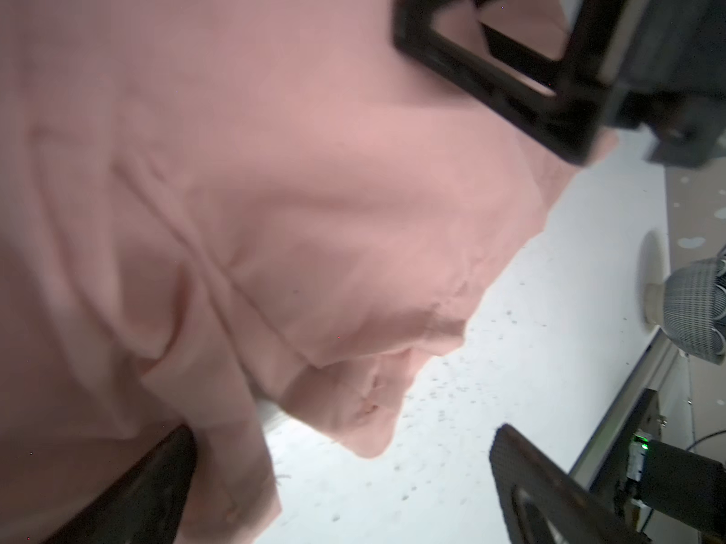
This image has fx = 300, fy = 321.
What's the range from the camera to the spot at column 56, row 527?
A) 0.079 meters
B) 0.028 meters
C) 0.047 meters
A)

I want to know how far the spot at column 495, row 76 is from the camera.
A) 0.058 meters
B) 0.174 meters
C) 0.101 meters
C)

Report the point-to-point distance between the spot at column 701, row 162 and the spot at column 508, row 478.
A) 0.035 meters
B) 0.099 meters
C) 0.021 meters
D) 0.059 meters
B)

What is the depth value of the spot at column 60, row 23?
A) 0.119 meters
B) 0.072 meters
B)

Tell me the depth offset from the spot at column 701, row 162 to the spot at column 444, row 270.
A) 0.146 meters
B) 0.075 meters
B)

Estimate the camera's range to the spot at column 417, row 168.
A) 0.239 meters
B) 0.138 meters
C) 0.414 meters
B)

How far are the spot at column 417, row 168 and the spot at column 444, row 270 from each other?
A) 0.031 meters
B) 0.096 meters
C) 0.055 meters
C)

